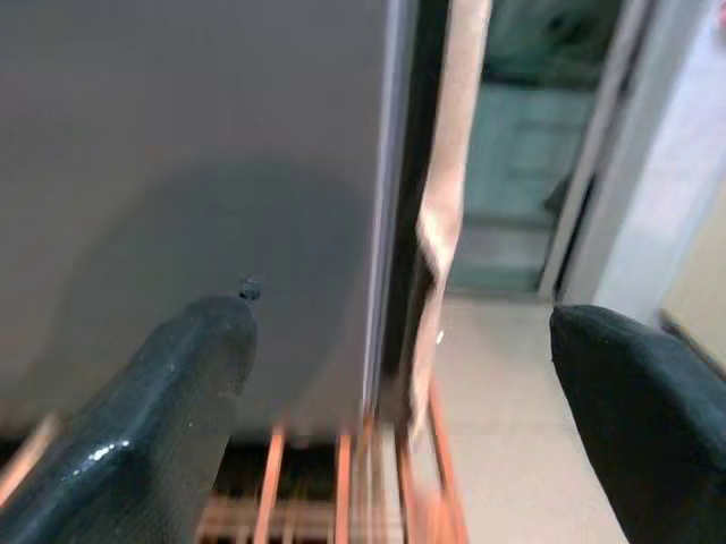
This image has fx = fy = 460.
1. What's farther from the viewpoint: the point at (683,409) or the fridge door located at (194,169)? Use a full sentence.
For the point at (683,409) versus the fridge door located at (194,169), the deeper object is the fridge door located at (194,169).
2. The point at (656,482) to the cloth located at (448,169), how far? No need to be exact. Use a full sentence.
The cloth located at (448,169) lies at a distance from the point at (656,482) of about 175 millimetres.
3. How far does the camera sit from the cloth located at (448,169)? No need to be exact. Use a full sentence.
From where the picture was taken, the cloth located at (448,169) is about 222 millimetres away.
4. Say the depth of the point at (364,162). No need to be exact. Use a full sentence.
From the viewpoint of this photo, the point at (364,162) is 213 millimetres away.
5. So how far away from us is the point at (448,118) in this picture? No need to be exact. Use a full sentence.
The scene depth at the point at (448,118) is 211 millimetres.
6. Pick the farther one: the point at (418,81) or the point at (224,398). Use a full sentence.
Of the point at (418,81) and the point at (224,398), the one farther from the camera is the point at (418,81).
7. what depth is the point at (656,52) at
No need to be exact. Use a full sentence.
The distance from the camera to the point at (656,52) is 1178 millimetres.
8. Please report the distance between the lens and the point at (656,482). No need to be exact. Use a full sentence.
The point at (656,482) lies at roughly 66 millimetres from the camera.
